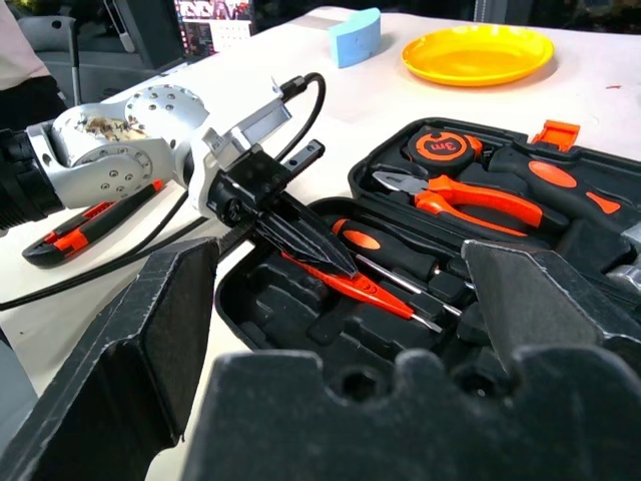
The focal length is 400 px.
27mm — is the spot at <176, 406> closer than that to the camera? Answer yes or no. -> No
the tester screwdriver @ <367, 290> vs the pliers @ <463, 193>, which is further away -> The pliers.
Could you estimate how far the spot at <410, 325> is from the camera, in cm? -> 23.0cm, roughly.
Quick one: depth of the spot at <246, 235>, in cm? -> Somewhere near 27.5cm.
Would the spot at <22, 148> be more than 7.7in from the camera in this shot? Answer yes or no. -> Yes
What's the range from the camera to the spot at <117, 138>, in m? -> About 0.259m from the camera.
